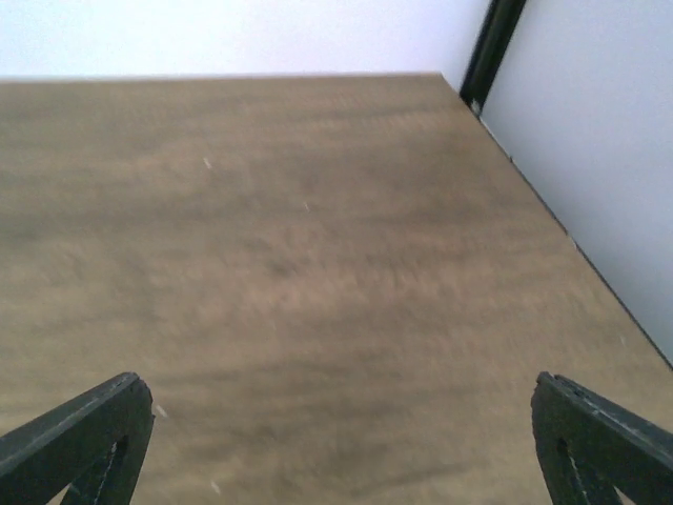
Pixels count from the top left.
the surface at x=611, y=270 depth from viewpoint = 15.2 in
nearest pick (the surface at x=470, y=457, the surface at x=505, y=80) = The surface at x=470, y=457
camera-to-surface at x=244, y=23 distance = 17.6 in
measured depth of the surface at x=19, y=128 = 15.1 in
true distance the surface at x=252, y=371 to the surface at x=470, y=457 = 5.3 in
